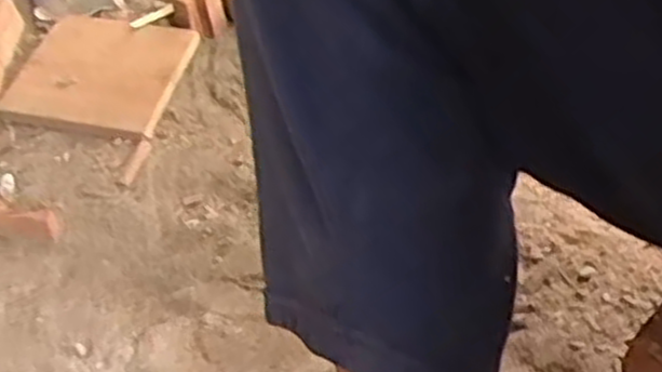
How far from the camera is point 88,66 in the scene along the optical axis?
29.71 inches

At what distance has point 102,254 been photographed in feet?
2.084

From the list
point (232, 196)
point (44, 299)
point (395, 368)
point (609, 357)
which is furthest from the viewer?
point (232, 196)

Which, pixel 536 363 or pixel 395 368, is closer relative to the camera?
pixel 395 368

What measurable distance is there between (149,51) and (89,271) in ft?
0.755

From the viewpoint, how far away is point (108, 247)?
2.092 feet

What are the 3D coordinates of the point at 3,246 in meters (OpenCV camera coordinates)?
(-0.244, 0.045, 0.642)

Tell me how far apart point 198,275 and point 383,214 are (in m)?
0.275

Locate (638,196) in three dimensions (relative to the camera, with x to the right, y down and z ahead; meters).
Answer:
(0.143, 0.005, 0.393)

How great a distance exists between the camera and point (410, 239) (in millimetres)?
378

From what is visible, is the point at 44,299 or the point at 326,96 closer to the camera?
the point at 326,96

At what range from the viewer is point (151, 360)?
0.578 meters

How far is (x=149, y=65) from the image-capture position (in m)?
0.756

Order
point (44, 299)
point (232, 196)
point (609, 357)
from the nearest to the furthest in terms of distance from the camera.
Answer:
point (609, 357) → point (44, 299) → point (232, 196)

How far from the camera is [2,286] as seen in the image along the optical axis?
2.033 feet

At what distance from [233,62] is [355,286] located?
42.8 centimetres

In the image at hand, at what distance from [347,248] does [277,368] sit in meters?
0.204

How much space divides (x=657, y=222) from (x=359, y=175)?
0.469 ft

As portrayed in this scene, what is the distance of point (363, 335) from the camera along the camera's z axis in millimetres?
378

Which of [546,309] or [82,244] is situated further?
[82,244]

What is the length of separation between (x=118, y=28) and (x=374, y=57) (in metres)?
0.465

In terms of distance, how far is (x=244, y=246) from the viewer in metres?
0.632

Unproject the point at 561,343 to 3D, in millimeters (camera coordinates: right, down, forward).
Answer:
(145, 99, 533)
